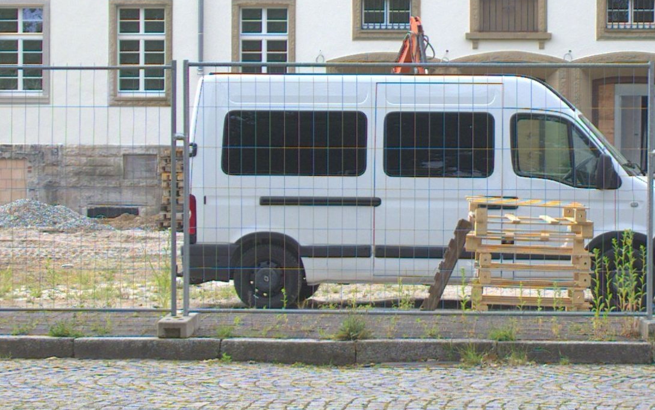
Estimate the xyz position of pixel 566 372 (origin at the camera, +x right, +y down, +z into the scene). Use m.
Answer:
(1.63, 1.14, 14.11)

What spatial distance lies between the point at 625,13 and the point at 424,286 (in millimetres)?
29017

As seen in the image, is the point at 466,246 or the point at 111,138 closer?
the point at 466,246

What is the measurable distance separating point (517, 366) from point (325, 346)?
139cm

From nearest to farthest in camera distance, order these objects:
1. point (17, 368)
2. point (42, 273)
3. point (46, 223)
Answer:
1. point (17, 368)
2. point (42, 273)
3. point (46, 223)

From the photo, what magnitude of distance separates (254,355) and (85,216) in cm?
2780

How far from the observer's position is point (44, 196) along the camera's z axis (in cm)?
4230

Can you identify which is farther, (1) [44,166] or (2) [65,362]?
(1) [44,166]

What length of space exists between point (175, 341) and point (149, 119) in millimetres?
35110

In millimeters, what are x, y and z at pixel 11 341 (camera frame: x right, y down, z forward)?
(-2299, 985, 15102)

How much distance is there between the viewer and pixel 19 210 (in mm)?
41776

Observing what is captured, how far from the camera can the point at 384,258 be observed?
20.7 metres

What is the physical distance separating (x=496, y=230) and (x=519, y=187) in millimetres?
3215

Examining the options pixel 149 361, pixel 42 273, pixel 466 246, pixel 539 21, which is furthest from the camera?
pixel 539 21

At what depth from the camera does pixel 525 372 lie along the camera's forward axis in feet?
47.3

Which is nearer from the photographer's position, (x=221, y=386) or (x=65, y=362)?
(x=221, y=386)

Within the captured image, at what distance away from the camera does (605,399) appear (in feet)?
40.1

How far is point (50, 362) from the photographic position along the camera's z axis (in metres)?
15.0

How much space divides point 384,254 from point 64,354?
6223 millimetres

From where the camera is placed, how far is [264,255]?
20938 millimetres

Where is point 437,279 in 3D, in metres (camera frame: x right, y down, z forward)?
(1.11, 0.74, 20.71)

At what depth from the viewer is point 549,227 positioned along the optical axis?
683 inches

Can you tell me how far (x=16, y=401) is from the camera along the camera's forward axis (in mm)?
12065
